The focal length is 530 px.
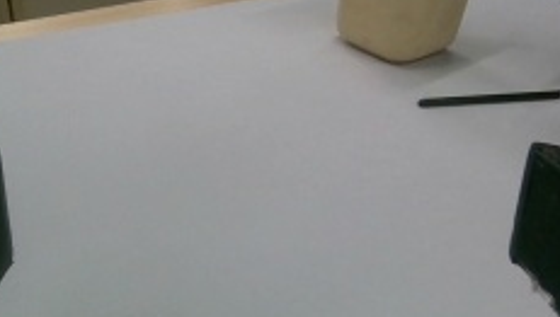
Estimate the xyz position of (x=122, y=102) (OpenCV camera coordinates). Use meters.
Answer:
(-0.107, -0.038, 0.344)

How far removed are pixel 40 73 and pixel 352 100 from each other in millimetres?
229

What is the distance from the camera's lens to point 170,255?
9.36 inches

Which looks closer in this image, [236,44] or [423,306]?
[423,306]

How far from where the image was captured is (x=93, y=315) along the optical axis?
205 mm

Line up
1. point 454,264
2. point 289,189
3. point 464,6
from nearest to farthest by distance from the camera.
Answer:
point 454,264, point 289,189, point 464,6

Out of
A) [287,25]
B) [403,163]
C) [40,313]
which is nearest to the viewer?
[40,313]

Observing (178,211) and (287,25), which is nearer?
(178,211)

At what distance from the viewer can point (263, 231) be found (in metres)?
0.26

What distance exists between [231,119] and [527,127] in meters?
0.20

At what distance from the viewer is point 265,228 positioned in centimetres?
26.0

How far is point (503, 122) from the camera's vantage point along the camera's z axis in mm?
379

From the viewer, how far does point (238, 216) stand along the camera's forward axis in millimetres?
266

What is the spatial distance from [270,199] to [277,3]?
0.32 metres

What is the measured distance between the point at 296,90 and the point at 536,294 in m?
0.20

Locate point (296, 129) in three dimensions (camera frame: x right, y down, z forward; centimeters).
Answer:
(1.0, -1.9, 34.1)

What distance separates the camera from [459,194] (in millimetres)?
303

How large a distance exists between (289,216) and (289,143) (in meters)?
0.07

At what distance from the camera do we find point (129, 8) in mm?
550

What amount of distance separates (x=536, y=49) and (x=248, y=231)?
365mm

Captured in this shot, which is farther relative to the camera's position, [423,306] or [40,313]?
[423,306]

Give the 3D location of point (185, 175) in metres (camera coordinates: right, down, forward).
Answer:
(-0.053, 0.009, 0.287)

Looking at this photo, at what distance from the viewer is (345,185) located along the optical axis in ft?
0.98
